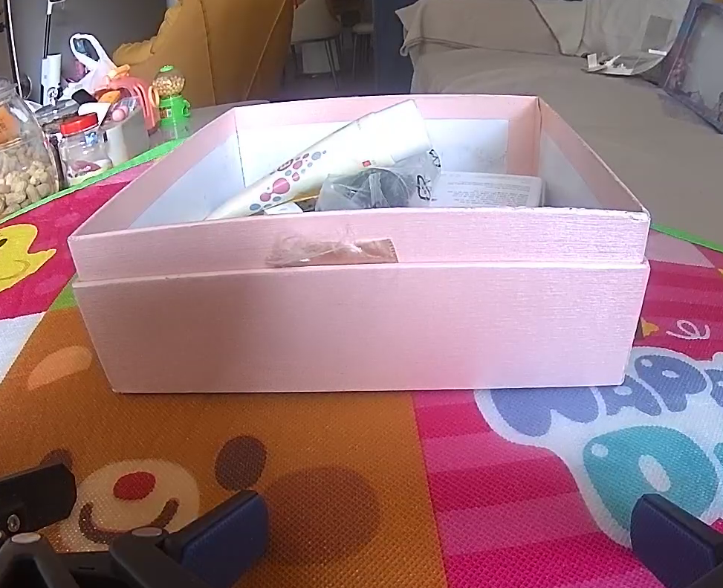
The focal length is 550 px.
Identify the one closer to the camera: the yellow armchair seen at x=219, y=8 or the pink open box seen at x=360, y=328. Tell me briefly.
Closer: the pink open box
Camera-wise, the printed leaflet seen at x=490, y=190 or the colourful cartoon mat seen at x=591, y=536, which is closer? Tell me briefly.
Should be the colourful cartoon mat.
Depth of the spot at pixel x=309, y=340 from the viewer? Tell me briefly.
Roughly 18.8 centimeters.
